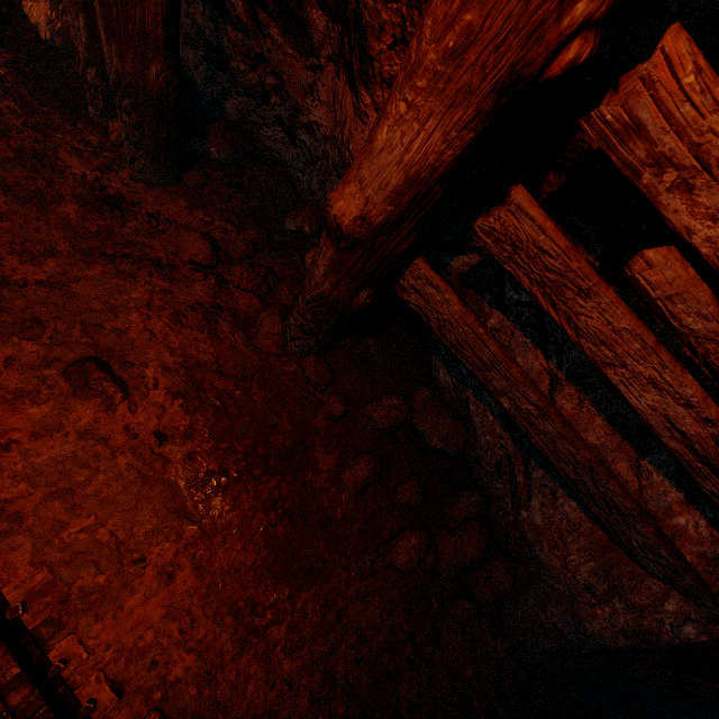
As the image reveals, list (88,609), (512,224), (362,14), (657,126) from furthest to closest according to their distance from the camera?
(362,14)
(88,609)
(512,224)
(657,126)

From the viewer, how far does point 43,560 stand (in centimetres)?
152

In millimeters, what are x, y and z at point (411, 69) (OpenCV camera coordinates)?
(139, -770, 953)

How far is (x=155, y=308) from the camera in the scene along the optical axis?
83.2 inches

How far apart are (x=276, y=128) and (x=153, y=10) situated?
1.17 metres

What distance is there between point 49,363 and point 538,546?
296 cm

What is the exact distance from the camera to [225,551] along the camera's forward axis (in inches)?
69.4

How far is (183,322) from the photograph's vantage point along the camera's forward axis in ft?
7.06

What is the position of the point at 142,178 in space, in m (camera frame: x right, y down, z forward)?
(-1.49, -1.24, 2.46)

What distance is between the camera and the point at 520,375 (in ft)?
5.57

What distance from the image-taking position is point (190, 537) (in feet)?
5.65

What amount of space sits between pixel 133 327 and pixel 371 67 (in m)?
1.82

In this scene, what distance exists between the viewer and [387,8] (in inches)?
58.9

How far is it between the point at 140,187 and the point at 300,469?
86.0 inches

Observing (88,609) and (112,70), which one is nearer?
(88,609)

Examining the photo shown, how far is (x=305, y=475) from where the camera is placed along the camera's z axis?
2117 millimetres

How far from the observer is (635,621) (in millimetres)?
1915

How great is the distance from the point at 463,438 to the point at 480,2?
2.21 m

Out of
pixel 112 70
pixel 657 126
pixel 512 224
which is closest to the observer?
pixel 657 126

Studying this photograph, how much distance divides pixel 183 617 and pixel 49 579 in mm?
567

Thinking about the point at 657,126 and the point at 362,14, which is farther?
the point at 362,14

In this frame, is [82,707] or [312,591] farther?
[312,591]

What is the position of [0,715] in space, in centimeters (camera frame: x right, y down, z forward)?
(-129, 127, 129)
